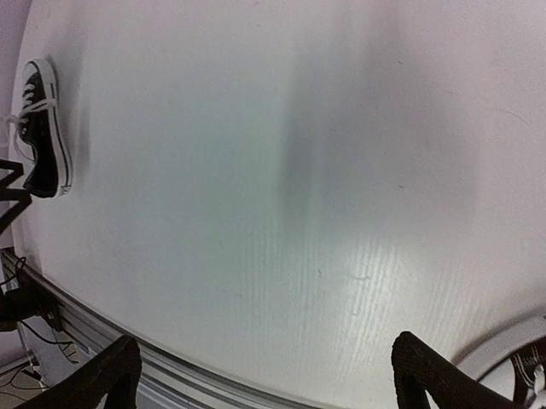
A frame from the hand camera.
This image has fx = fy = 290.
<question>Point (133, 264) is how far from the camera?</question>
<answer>Close to 31.5 centimeters.</answer>
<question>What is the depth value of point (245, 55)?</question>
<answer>Looks like 22.9 centimeters.</answer>
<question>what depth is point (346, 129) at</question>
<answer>Somewhere near 20.4 centimeters.</answer>
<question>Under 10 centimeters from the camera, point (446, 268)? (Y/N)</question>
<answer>N</answer>
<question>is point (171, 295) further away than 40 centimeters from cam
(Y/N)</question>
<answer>N</answer>
